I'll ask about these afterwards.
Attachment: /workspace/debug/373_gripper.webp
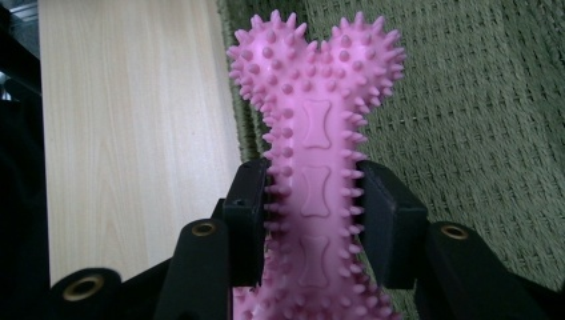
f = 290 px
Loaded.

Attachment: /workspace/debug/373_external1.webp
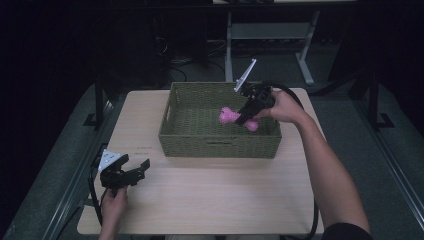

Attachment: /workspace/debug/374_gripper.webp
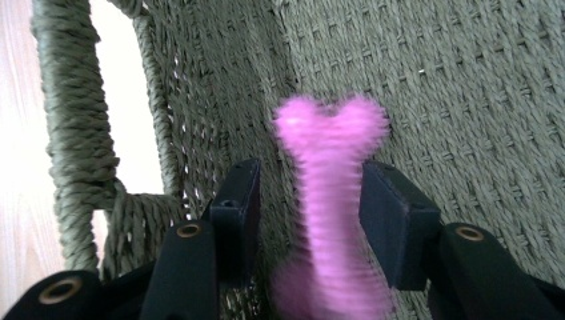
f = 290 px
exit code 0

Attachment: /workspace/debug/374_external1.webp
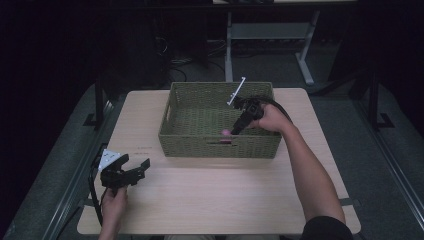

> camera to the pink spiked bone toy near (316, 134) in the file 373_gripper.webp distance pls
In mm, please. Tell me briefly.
That's 78 millimetres.
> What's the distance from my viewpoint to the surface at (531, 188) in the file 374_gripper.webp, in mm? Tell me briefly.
Roughly 150 millimetres from the viewpoint.
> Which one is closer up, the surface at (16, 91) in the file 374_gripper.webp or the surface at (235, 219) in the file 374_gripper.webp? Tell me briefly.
The surface at (235, 219) in the file 374_gripper.webp is in front.
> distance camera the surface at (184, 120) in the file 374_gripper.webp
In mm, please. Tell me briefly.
Somewhere near 142 millimetres.
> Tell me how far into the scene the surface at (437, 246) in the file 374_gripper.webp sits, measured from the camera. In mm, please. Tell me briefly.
Approximately 66 millimetres.
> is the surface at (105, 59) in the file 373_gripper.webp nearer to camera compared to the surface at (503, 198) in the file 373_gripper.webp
no
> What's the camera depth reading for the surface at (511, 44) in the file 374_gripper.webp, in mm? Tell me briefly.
157 millimetres.
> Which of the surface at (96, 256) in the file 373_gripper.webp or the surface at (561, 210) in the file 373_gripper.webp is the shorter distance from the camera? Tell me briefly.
The nearer one is the surface at (561, 210) in the file 373_gripper.webp.
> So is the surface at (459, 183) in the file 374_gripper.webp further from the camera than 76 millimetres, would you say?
yes
